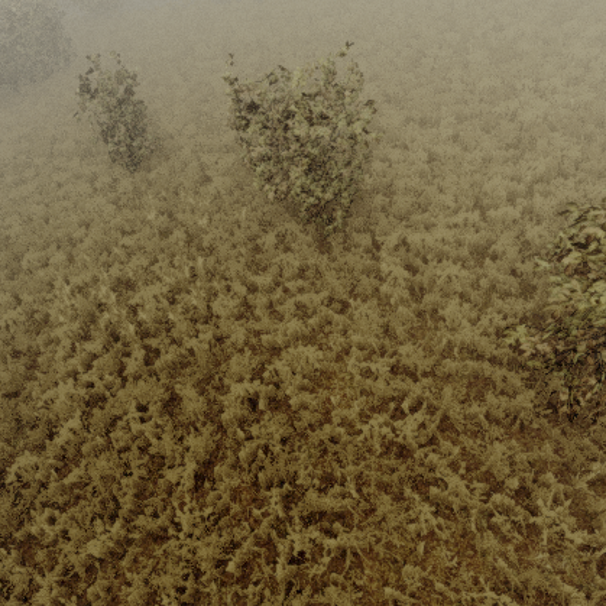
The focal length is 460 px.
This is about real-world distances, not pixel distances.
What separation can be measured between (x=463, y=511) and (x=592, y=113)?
31.9 ft

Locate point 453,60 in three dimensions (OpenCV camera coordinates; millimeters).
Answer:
(4690, -7729, 14516)

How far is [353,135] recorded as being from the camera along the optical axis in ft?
31.9

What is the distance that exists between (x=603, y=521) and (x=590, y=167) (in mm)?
7051

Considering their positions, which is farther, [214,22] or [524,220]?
[214,22]

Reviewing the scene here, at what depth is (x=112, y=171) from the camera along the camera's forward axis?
13863 millimetres

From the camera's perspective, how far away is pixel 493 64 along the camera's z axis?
13714 mm

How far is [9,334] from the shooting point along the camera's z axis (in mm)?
9837

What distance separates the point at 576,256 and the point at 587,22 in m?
12.6

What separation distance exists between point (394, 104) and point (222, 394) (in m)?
9.77

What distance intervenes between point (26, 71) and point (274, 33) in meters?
13.2

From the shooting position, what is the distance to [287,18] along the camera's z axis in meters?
19.8

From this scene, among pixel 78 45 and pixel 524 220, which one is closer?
pixel 524 220

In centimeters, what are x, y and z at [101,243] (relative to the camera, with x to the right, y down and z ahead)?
(-533, -157, 1151)

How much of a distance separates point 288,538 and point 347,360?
9.83ft

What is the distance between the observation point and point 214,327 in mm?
9114

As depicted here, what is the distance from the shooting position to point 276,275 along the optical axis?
9908 mm

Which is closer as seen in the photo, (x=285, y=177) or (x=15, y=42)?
(x=285, y=177)

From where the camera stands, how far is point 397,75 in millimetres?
14151

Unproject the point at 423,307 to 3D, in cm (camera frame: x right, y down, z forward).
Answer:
(216, 1, 909)

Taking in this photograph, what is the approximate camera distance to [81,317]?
9.82 metres

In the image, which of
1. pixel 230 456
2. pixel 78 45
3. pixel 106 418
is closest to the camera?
pixel 230 456

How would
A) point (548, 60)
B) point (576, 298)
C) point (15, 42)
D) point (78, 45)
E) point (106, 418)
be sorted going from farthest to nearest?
point (78, 45)
point (15, 42)
point (548, 60)
point (106, 418)
point (576, 298)
